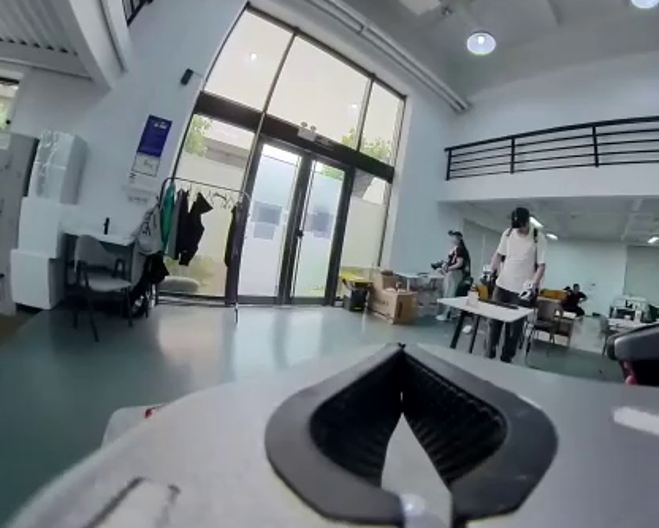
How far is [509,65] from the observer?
2.88 metres

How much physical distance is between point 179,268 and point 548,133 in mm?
5900

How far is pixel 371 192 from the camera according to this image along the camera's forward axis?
4135mm

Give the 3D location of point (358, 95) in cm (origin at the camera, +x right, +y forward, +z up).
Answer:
(38.7, 366.4, 299.3)

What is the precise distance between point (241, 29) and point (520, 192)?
5139mm

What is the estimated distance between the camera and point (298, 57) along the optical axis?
10.089 ft

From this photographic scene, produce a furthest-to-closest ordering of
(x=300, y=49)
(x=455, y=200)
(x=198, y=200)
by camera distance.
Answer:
1. (x=455, y=200)
2. (x=300, y=49)
3. (x=198, y=200)

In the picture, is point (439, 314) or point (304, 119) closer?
point (304, 119)

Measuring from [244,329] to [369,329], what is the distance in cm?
155.8

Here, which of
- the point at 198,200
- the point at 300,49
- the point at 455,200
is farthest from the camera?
the point at 455,200

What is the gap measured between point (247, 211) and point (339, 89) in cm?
255.3

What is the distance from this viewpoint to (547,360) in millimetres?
2134

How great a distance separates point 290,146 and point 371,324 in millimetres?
2846

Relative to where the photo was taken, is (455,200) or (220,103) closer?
(220,103)

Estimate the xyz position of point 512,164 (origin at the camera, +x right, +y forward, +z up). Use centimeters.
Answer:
(312.6, 312.0, 171.5)

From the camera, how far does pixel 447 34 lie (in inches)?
116.23

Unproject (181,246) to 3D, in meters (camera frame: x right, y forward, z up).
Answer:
(-1.591, 2.514, 0.147)

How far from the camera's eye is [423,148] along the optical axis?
13.566ft

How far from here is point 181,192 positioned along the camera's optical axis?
248.5 centimetres

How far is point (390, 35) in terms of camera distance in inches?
117.00

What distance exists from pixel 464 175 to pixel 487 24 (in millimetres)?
3039

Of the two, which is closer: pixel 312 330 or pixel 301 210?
pixel 312 330

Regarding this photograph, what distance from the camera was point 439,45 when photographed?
10.807 ft
